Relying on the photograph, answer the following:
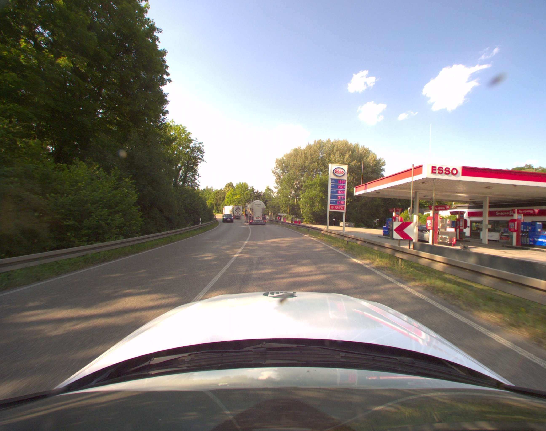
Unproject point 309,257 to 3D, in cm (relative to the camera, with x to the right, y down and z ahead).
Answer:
(121, 154, 744)

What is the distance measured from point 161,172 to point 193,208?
307 inches

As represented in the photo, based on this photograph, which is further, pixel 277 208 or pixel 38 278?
pixel 277 208

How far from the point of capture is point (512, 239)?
17.0m

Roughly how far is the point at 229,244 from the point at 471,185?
18.6 metres

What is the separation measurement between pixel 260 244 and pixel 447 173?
13064 millimetres

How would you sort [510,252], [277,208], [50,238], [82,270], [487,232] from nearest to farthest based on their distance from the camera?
[82,270]
[50,238]
[510,252]
[487,232]
[277,208]

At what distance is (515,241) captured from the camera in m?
16.8

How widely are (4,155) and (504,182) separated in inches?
1054

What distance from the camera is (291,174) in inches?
2820

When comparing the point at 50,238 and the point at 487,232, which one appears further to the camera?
the point at 487,232

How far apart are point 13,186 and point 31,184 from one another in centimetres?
183

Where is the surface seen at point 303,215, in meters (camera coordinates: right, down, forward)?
(8.23, 0.38, 63.33)

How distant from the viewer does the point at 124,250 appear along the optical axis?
27.5ft

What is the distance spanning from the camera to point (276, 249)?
9002mm

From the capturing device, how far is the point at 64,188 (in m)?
8.09

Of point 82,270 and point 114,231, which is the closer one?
point 82,270

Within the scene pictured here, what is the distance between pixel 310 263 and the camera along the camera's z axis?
6476mm

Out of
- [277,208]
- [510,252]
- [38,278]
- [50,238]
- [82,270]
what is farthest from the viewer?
[277,208]

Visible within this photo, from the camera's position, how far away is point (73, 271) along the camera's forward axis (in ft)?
19.3

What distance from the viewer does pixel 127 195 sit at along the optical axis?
10.6 metres

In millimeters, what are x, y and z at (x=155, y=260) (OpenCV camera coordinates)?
(-4232, 1608, 7139)

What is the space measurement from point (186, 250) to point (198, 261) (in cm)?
251
